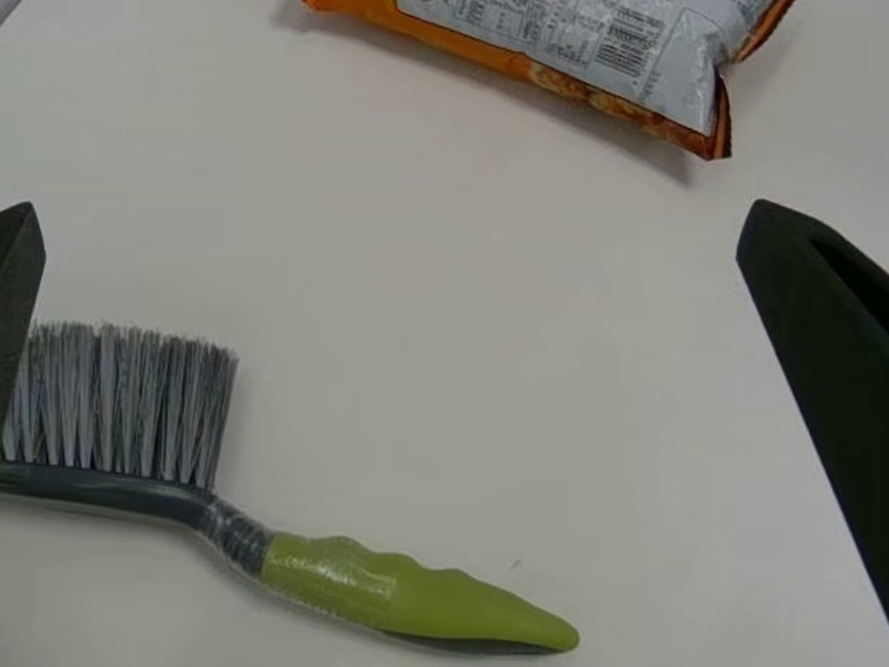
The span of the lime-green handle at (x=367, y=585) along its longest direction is 4 in.
